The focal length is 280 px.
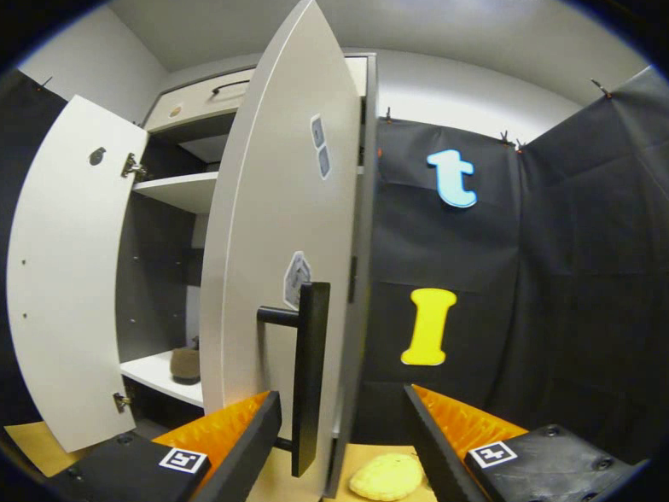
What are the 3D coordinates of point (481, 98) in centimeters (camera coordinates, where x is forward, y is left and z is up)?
(123.1, -88.8, 107.5)

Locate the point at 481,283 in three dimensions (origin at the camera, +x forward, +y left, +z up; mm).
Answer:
(970, -590, -136)

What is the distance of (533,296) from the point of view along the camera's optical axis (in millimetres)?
868

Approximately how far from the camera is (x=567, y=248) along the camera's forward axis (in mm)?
746

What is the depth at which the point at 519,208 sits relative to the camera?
101.2cm

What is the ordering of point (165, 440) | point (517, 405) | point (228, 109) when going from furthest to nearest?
point (517, 405) > point (228, 109) > point (165, 440)

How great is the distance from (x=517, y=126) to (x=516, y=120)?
69 millimetres

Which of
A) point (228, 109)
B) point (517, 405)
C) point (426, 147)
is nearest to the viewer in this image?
point (228, 109)

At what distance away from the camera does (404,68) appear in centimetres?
132.5

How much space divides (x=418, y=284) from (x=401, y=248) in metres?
0.173

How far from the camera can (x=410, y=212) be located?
107.6cm

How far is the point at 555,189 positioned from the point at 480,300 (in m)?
0.646

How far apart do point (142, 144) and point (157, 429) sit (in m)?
0.796

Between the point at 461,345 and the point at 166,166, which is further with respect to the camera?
the point at 461,345

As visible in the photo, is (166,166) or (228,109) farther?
(166,166)

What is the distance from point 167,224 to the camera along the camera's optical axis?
654 mm

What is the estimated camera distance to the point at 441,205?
1065 millimetres

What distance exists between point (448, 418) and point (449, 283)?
3.267 ft

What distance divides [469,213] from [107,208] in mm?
1221

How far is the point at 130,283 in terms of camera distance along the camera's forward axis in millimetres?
510

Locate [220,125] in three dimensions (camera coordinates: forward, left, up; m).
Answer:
(0.534, 0.263, 0.336)

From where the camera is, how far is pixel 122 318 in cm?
46.7
